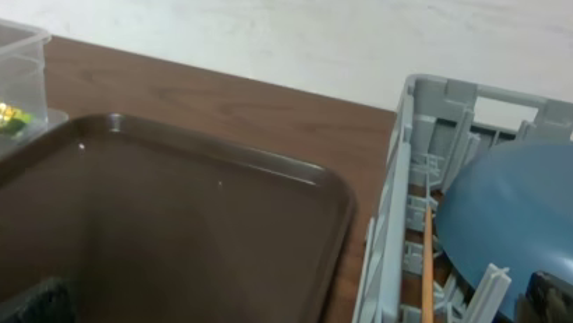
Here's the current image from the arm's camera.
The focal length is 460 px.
**Question:** Need depth of the point at (354,245) from the camera.
**Answer:** Approx. 37.3 centimetres

**Question:** What distance separates the point at (478,130) from the camera?
**Answer:** Approx. 45.9 centimetres

**Question:** The point at (324,238) — depth?
**Answer:** Approx. 37.5 centimetres

**Question:** am i right that the point at (200,312) is further from camera than the point at (194,30)
**Answer:** No

**Question:** Pick the nearer of the point at (524,245) and the point at (215,288).
**Answer:** The point at (524,245)

**Question:** Estimate the distance that separates the point at (215,288) and the point at (324,238).
**Answer:** Approx. 10.3 centimetres

